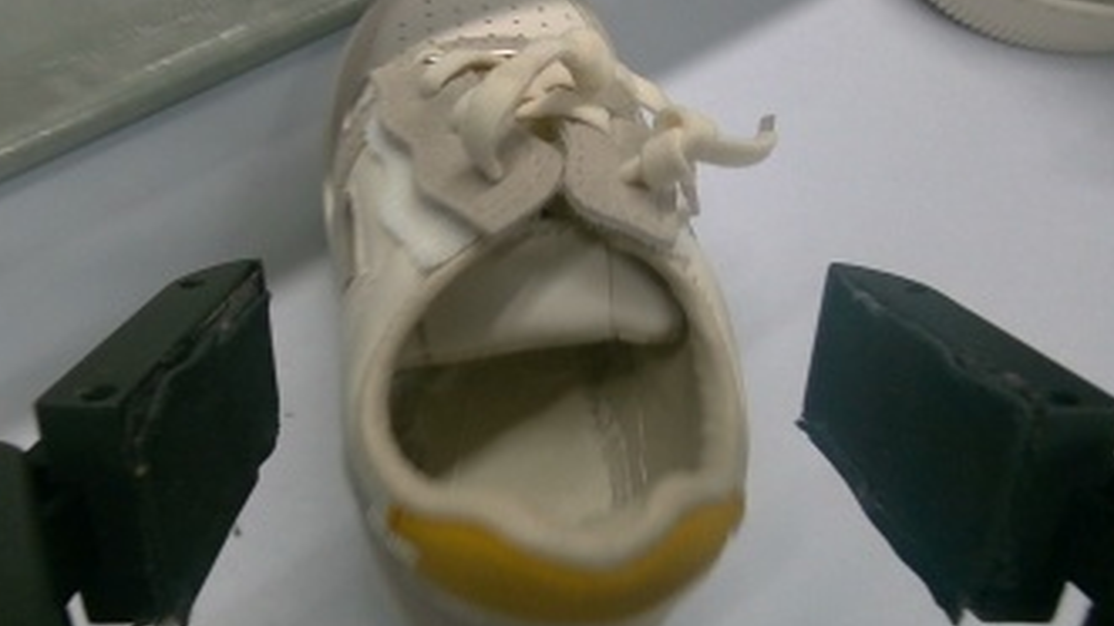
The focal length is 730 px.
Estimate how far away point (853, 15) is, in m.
0.227
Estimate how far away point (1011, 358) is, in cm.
7.6
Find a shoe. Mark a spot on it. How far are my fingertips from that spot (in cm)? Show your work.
Where the fingertips would meet: at (530, 285), depth ≈ 10.8 cm
Shoe: at (543, 412), depth ≈ 16.2 cm
Ahead = object depth − fingertip depth = 16.2 − 10.8 = 5.4 cm
Right of the fingertips ≈ 0.5 cm
Down from the fingertips ≈ 2.6 cm
Total distance = √(ahead² + right² + down²) = √(5.4² + 0.5² + 2.6²) = 6.0 cm
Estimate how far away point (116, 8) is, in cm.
19.8
